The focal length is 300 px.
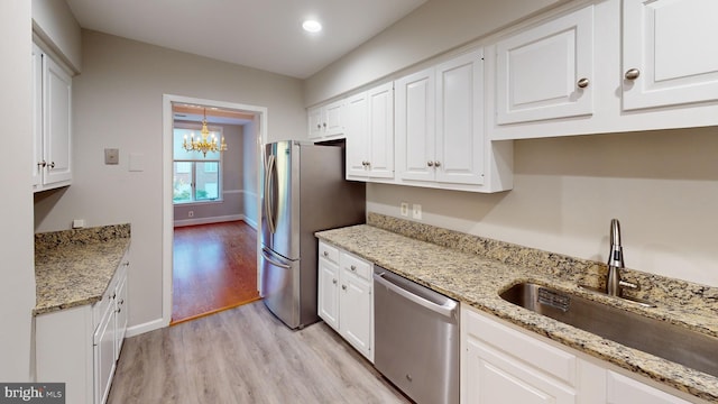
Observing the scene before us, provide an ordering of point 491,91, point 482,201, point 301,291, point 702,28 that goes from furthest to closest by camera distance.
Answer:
point 301,291 → point 482,201 → point 491,91 → point 702,28

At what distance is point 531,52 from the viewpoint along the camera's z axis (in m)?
1.51

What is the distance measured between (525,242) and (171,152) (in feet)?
9.88

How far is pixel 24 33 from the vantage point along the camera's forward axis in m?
1.24

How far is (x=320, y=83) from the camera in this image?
326cm

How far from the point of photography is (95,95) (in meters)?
2.46

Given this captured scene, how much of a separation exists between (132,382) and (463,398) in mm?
2177

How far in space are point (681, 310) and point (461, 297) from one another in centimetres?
89

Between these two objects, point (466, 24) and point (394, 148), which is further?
point (394, 148)

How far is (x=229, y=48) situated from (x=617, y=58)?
2.82 meters

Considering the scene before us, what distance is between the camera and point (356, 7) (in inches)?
82.5

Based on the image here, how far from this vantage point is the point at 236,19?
7.38ft

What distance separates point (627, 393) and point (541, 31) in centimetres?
153

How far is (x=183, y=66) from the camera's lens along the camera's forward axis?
2.84m

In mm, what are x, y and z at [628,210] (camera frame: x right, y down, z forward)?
(1305, 41, 1467)

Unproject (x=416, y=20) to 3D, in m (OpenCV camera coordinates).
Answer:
(0.40, -1.27, 2.12)

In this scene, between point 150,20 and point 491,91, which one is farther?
point 150,20

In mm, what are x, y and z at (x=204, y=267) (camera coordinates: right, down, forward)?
(-2307, 981, 4535)

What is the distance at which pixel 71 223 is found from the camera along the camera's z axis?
2.39m

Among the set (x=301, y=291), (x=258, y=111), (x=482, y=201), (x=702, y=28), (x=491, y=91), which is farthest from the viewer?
(x=258, y=111)

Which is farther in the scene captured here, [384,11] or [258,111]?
[258,111]

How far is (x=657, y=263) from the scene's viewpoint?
4.57ft

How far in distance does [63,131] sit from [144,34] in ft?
3.28
